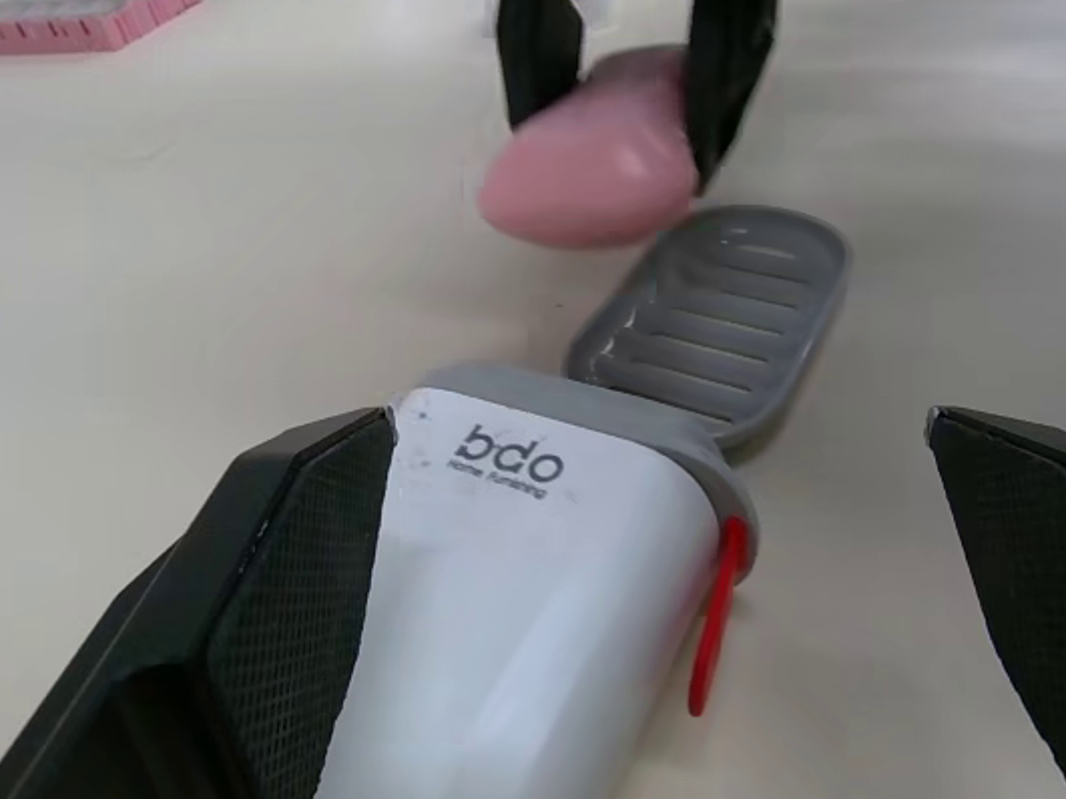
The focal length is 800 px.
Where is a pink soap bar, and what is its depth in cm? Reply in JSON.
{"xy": [595, 171], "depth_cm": 16.4}
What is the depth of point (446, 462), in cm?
13.3
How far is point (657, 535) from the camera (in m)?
0.12
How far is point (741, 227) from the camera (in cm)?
23.0
